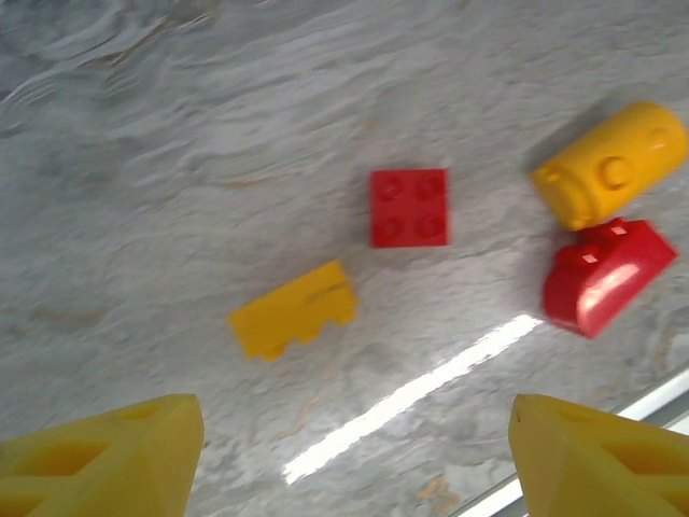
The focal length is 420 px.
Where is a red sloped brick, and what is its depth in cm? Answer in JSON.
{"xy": [606, 275], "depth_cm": 16.0}
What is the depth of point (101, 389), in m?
0.191
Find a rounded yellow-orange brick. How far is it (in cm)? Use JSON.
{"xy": [612, 164], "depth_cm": 15.9}
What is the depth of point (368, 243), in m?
0.190
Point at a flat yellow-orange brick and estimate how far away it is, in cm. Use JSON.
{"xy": [293, 310], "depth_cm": 15.9}
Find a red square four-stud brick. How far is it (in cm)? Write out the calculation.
Location: (409, 207)
Edges: (408, 169), (410, 246)
Span in the image = sqrt((410 - 408)**2 + (246 - 169)**2) = 77 px
Real span ~ 3.1 cm
Distance from the camera = focal length * real span / span in the image = 420 * 3.1 / 77 = 16.9 cm
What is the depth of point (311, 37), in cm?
18.7
